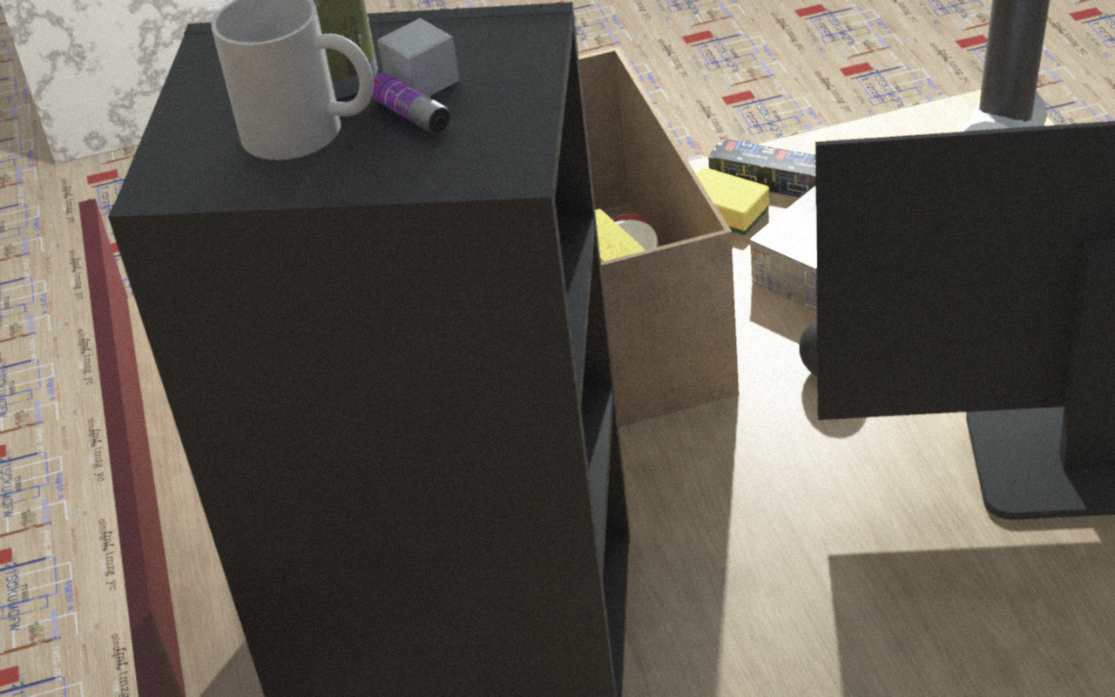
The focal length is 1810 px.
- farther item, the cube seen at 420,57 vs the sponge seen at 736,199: the sponge
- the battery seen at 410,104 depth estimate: 1.30 metres
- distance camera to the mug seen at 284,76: 1.25 metres
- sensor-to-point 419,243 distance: 1.26 metres
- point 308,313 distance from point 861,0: 2.80 metres
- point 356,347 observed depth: 1.33 metres
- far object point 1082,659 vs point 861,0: point 861,0
